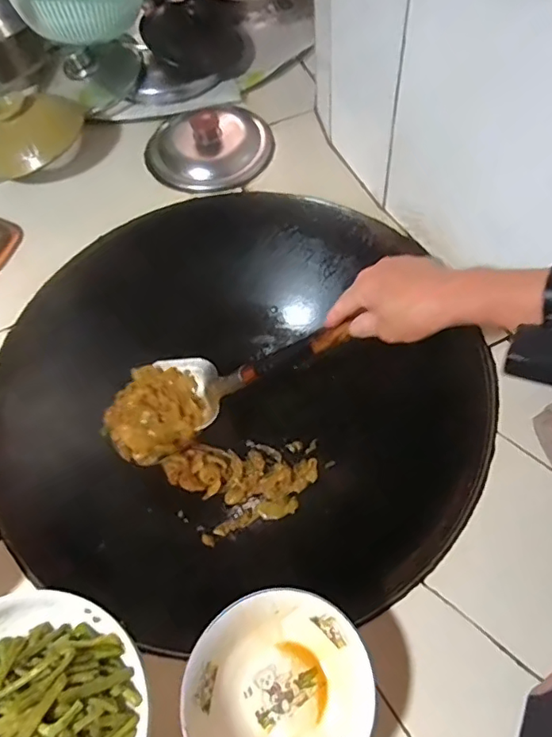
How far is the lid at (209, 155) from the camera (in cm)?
79.2
